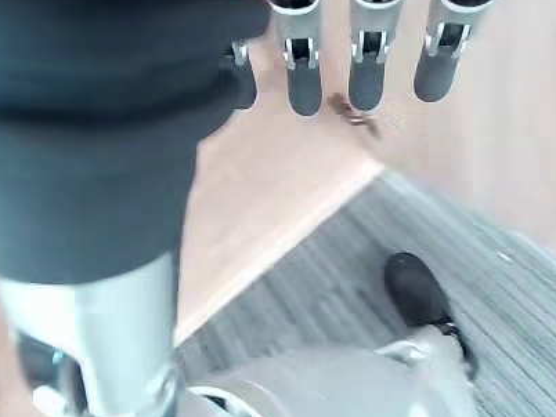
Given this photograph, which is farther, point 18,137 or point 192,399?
point 192,399

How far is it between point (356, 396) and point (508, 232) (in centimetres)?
45.1

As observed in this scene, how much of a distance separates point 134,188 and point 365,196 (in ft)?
2.123

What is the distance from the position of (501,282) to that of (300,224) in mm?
282

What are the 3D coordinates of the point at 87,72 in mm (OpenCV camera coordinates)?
(-21, -15, 48)

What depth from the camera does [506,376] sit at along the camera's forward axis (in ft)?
1.761

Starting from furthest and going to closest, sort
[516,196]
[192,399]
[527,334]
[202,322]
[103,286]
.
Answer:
1. [202,322]
2. [527,334]
3. [516,196]
4. [192,399]
5. [103,286]

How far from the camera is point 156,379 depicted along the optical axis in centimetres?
10.5

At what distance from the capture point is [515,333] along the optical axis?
0.552m

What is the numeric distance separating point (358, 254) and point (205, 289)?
23.6 centimetres

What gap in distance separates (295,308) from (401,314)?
15.6 cm

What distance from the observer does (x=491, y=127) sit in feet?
0.998

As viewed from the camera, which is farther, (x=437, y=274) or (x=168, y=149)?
(x=437, y=274)

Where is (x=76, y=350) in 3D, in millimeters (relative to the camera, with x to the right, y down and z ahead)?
(-41, 29, 87)

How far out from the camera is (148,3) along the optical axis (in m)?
0.048

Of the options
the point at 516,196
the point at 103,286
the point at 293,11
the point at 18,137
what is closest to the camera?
the point at 18,137

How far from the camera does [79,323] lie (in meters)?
0.082

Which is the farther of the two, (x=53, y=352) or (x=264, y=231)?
(x=264, y=231)

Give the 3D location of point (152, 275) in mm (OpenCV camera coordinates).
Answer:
(-24, 13, 83)

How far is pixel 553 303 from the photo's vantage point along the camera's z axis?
0.552 meters

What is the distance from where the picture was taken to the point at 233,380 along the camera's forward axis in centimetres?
21.8

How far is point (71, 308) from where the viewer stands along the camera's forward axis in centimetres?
7.7
